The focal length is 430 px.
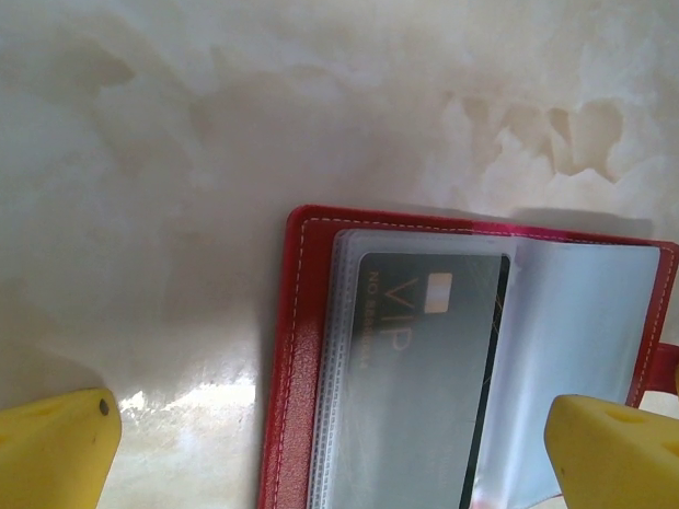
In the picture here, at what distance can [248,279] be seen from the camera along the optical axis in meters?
0.103

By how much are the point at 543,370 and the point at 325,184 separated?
3.84 inches

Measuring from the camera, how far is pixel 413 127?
116 millimetres

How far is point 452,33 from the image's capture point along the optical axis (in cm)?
11.6

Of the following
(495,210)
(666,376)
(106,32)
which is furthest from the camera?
(666,376)

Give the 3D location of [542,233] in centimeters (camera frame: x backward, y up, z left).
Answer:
(-14.0, 0.7, -6.5)

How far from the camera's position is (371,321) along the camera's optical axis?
109mm

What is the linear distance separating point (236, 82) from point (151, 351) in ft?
0.205

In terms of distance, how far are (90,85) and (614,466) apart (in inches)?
4.67

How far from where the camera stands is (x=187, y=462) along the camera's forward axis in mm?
104

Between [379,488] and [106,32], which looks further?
[379,488]

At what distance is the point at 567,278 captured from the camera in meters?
0.139

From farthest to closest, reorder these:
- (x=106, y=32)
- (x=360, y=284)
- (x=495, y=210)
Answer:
(x=495, y=210) > (x=360, y=284) > (x=106, y=32)

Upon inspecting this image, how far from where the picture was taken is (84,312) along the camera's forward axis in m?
0.087

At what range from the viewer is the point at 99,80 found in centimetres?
8.1

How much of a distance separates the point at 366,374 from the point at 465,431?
1.83 inches

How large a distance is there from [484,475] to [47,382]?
0.133m

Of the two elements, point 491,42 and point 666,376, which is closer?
point 491,42

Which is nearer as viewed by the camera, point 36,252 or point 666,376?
point 36,252

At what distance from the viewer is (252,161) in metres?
0.098

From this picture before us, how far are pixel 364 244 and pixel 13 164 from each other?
7.2cm

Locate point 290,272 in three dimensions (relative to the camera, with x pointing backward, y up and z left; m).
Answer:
(-0.102, -0.004, 0.012)

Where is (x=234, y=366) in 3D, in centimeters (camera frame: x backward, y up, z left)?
(-10.5, -2.8, 2.6)
